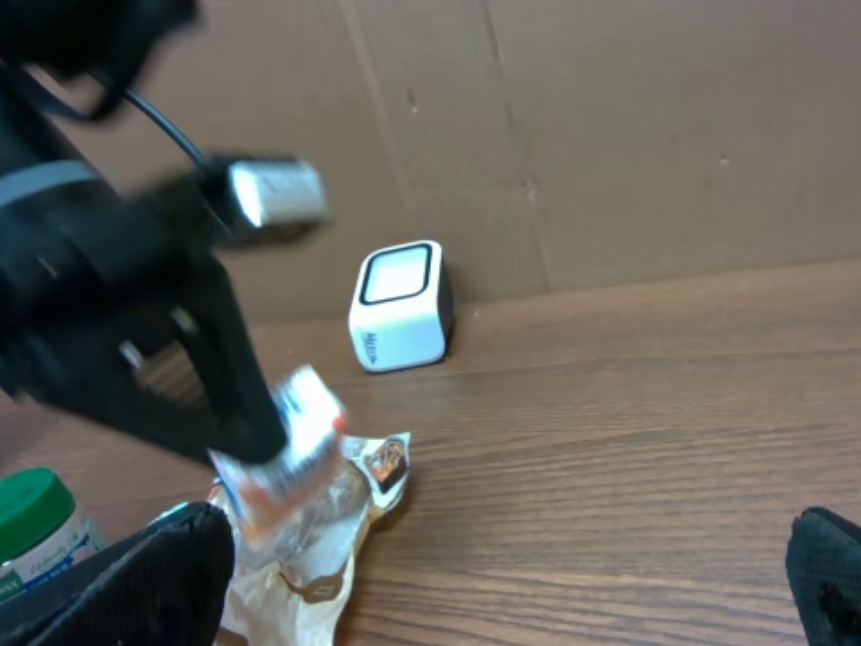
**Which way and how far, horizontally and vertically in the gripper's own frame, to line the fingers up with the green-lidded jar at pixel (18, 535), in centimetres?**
Go 28.3 centimetres left and 17.6 centimetres down.

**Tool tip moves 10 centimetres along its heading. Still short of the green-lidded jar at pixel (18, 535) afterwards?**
Yes.

